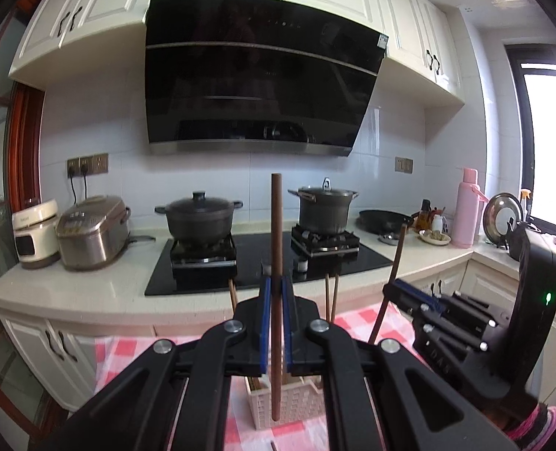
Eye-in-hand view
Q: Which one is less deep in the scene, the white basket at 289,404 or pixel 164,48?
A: The white basket at 289,404
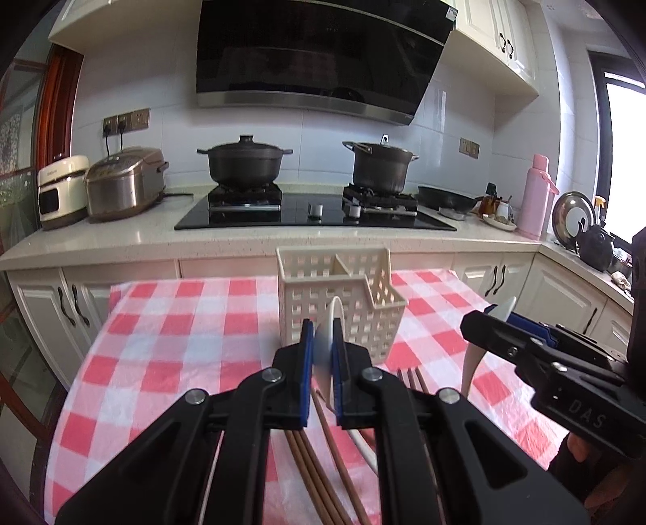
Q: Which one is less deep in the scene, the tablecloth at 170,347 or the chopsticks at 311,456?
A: The chopsticks
